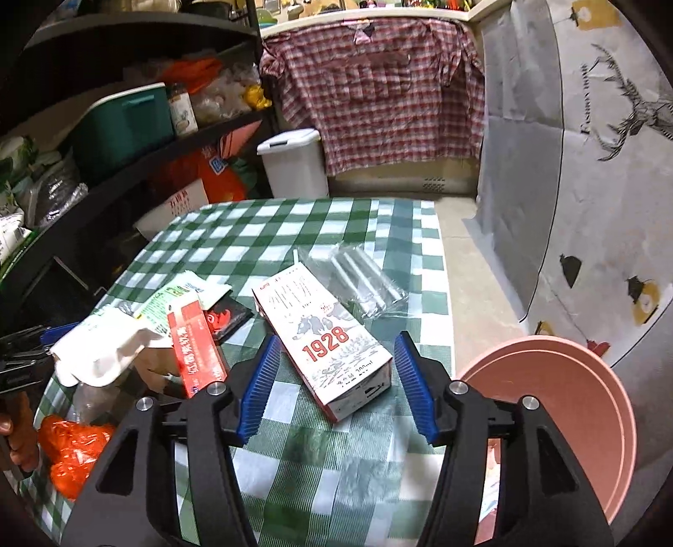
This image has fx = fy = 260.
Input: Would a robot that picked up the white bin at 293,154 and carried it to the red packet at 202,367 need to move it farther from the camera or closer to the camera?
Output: Closer.
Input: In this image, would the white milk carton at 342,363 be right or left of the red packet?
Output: Right.
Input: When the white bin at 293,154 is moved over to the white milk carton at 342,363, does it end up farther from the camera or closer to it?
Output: Closer.
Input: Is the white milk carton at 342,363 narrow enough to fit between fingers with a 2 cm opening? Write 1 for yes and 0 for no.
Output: 0
